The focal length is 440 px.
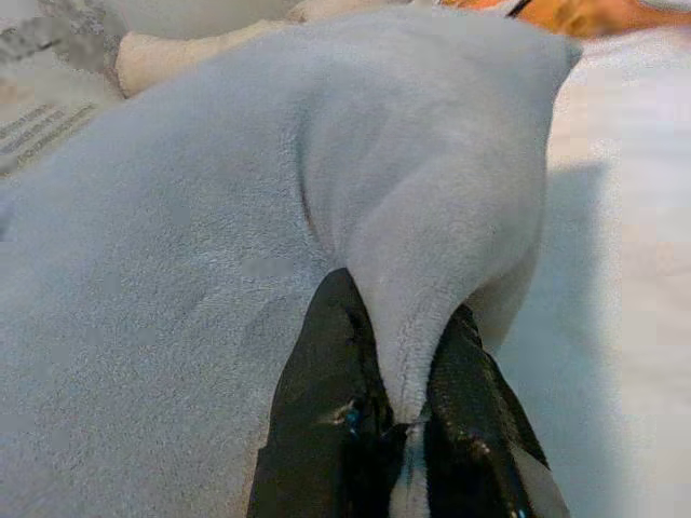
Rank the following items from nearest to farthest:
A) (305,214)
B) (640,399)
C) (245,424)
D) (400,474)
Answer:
(400,474) < (245,424) < (305,214) < (640,399)

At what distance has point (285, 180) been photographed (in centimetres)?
11.5

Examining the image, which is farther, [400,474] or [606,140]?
[606,140]

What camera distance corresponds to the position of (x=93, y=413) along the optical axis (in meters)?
0.091

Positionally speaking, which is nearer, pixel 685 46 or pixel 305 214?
pixel 305 214

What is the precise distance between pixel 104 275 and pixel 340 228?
0.197ft

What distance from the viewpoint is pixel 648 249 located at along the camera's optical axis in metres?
0.251

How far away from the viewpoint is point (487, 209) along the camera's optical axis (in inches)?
2.95

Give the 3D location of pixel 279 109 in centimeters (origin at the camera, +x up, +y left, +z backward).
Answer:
(4.0, 1.8, -12.0)

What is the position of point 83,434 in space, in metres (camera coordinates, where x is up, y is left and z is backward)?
(-0.037, 0.053, -0.089)

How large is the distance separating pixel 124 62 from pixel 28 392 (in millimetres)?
994

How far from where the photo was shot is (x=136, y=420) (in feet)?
0.298

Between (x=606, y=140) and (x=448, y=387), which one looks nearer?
(x=448, y=387)

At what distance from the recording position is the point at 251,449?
8.4 cm

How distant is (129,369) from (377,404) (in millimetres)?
64

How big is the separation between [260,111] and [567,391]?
7.65 inches

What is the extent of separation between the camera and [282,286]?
4.25 inches

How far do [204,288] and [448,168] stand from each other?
6.5 centimetres

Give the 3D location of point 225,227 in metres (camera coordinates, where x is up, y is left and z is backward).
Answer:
(0.007, 0.031, -0.114)

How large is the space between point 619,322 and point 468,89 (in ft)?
0.578

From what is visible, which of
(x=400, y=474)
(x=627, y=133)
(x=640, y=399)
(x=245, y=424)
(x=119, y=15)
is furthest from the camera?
(x=119, y=15)

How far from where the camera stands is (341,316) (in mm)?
69

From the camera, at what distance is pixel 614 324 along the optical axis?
0.227 m
